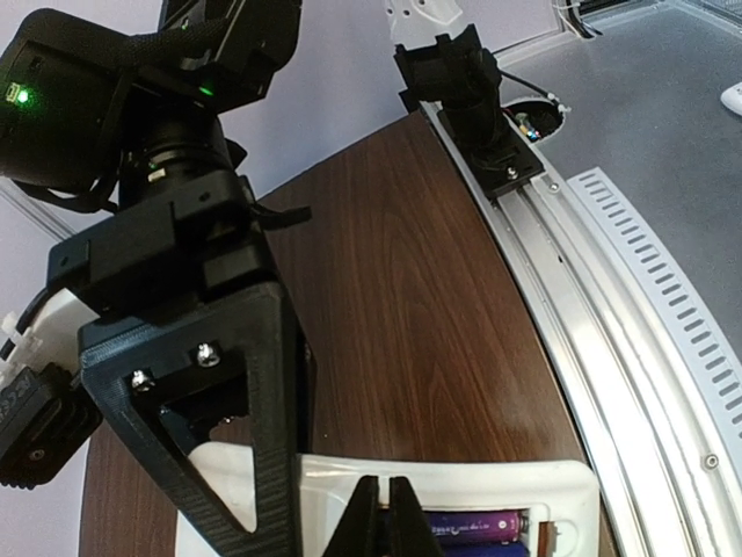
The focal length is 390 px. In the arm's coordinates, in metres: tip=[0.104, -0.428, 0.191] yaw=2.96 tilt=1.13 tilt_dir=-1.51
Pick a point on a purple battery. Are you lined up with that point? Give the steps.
Purple battery: at (478, 528)
Where the gripper would land, going straight down: (388, 493)
Gap right in the image ≈ 0.019 m
Gap up in the image ≈ -0.011 m
Image right, in the arm's axes = (cos(yaw), sin(yaw)) = (cos(2.96), sin(2.96)) = (-0.984, 0.181)
Image up, in the arm's axes = (-sin(yaw), cos(yaw)) = (-0.181, -0.984)
Move = gap right × image right + gap up × image up = 0.019 × (-0.984, 0.181) + (-0.011) × (-0.181, -0.984) = (-0.017, 0.014) m
New position = tip + move = (0.104, -0.428) + (-0.017, 0.014) = (0.087, -0.414) m
Distance to move = √((-0.017)² + 0.014²) = 0.022 m
Lined up (within 0.02 m)? 0.022 ≥ 0.02, so no
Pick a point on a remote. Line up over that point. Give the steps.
Remote: at (464, 482)
Where the gripper would land, going straight down: (388, 493)
Gap right in the image ≈ 0.018 m
Gap up in the image ≈ 0.003 m
Image right, in the arm's axes = (cos(yaw), sin(yaw)) = (cos(2.96), sin(2.96)) = (-0.984, 0.181)
Image up, in the arm's axes = (-sin(yaw), cos(yaw)) = (-0.181, -0.984)
Move = gap right × image right + gap up × image up = 0.018 × (-0.984, 0.181) + 0.003 × (-0.181, -0.984) = (-0.018, 0.000) m
New position = tip + move = (0.104, -0.428) + (-0.018, 0.000) = (0.086, -0.428) m
Distance to move = √((-0.018)² + 0.000²) = 0.018 m
Lined up before moving (within 0.02 m)? 0.018 < 0.02, so yes
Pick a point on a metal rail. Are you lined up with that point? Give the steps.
Metal rail: at (603, 290)
Where the gripper would land, going straight down: (388, 493)
Gap right in the image ≈ 0.102 m
Gap up in the image ≈ 0.152 m
Image right, in the arm's axes = (cos(yaw), sin(yaw)) = (cos(2.96), sin(2.96)) = (-0.984, 0.181)
Image up, in the arm's axes = (-sin(yaw), cos(yaw)) = (-0.181, -0.984)
Move = gap right × image right + gap up × image up = 0.102 × (-0.984, 0.181) + 0.152 × (-0.181, -0.984) = (-0.128, -0.131) m
New position = tip + move = (0.104, -0.428) + (-0.128, -0.131) = (-0.024, -0.559) m
Distance to move = √((-0.128)² + (-0.131)²) = 0.183 m
Lined up (within 0.02 m)? 0.183 ≥ 0.02, so no
